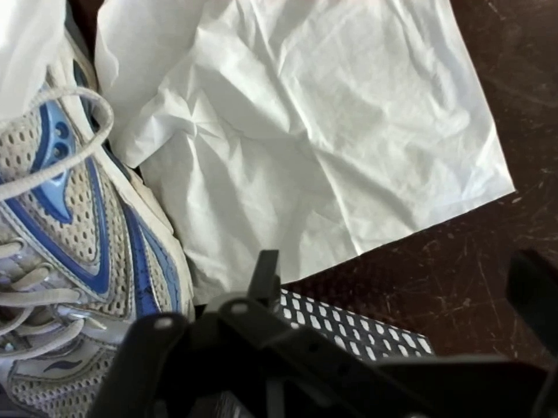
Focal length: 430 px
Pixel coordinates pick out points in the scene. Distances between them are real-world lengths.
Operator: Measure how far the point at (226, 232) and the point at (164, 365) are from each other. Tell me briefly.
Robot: About 159 mm, straight-line.
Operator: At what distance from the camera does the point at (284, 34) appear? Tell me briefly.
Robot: Depth: 223 mm.
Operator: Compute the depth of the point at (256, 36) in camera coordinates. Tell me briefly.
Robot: 223 mm.
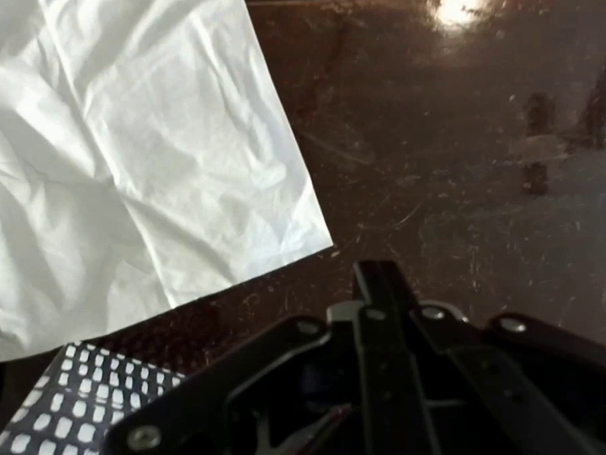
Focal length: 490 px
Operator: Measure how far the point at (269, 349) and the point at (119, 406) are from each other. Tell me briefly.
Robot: About 145 mm, straight-line.
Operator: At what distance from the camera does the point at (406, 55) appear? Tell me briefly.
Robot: Depth: 286 mm.
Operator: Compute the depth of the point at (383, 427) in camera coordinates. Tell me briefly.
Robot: 79 mm.
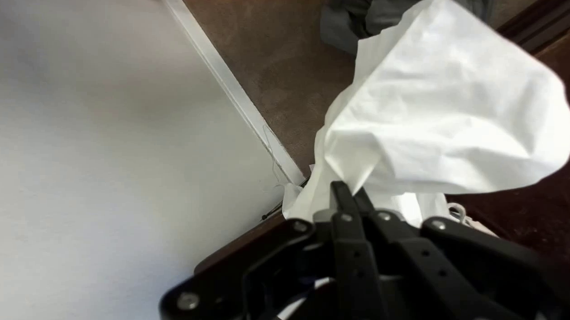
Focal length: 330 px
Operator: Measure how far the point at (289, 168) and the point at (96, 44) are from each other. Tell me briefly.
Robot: About 777 mm, straight-line.
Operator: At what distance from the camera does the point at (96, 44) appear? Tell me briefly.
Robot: Depth: 1010 mm.
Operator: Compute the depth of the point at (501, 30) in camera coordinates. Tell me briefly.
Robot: 820 mm.
